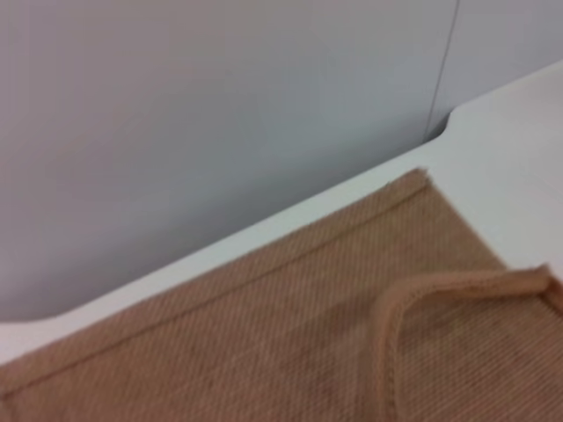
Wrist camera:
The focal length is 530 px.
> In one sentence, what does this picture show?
It shows a close, tilted view of part of a brown fabric item with a strap, lying on a white surface beside a pale grey panel.
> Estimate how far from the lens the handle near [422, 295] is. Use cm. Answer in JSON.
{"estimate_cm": 26.5}
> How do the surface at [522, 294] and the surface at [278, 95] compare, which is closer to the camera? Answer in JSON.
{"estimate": "surface at [522, 294]"}
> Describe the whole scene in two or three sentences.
A brown, woven-looking fabric item with a stitched hem and a rolled strap lies flat on a smooth white surface. Behind the surface is a plain grey-white panel with a thin dark seam running down it. The view is tilted and a little blurry.
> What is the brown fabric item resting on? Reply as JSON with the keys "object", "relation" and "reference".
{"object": "brown fabric item", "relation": "on", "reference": "white surface"}
